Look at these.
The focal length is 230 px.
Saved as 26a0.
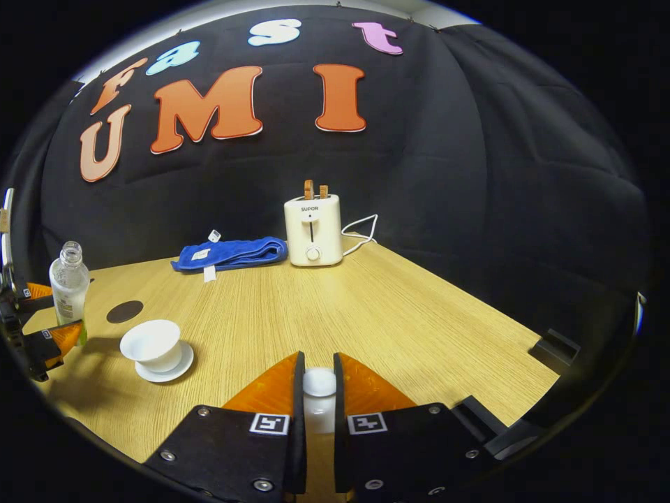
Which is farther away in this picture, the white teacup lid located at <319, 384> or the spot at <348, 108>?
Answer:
The spot at <348, 108>
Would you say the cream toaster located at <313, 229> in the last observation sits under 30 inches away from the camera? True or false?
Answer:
True
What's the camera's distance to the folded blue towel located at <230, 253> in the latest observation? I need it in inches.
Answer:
21.9 inches
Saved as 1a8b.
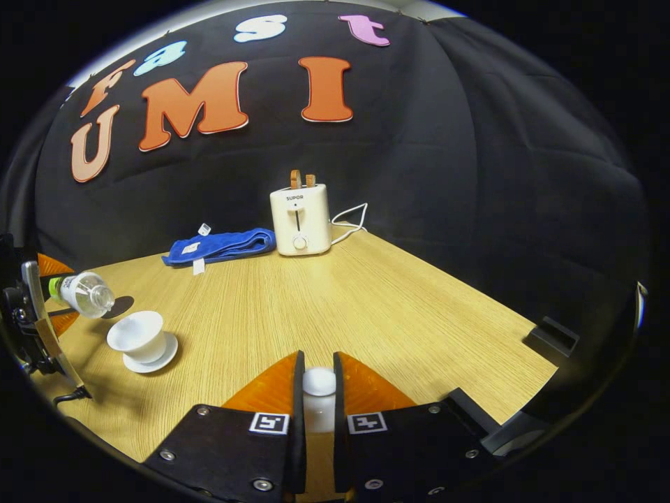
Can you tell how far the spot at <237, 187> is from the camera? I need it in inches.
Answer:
25.3 inches
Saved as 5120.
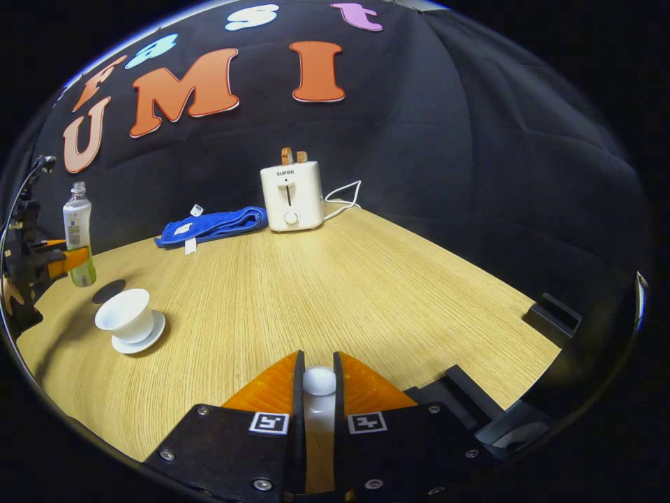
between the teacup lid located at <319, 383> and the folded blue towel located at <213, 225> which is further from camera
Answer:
The folded blue towel
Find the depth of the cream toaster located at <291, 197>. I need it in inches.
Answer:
18.9 inches
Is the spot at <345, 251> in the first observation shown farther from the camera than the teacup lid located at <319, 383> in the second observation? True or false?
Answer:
True
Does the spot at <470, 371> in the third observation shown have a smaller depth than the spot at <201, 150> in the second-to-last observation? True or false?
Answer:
True
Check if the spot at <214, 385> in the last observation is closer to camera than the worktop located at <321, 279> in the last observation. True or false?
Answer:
True
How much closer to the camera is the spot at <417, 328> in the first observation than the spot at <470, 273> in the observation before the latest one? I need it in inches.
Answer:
18.2 inches
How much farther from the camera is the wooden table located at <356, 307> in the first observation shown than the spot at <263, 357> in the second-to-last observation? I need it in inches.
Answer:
5.3 inches
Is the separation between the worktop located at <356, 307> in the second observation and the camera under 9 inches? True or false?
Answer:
False
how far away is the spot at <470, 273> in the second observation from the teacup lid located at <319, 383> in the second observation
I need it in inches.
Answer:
32.7 inches
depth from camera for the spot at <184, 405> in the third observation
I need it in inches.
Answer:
4.3 inches
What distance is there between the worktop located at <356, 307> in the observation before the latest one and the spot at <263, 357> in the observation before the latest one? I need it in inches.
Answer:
6.0 inches
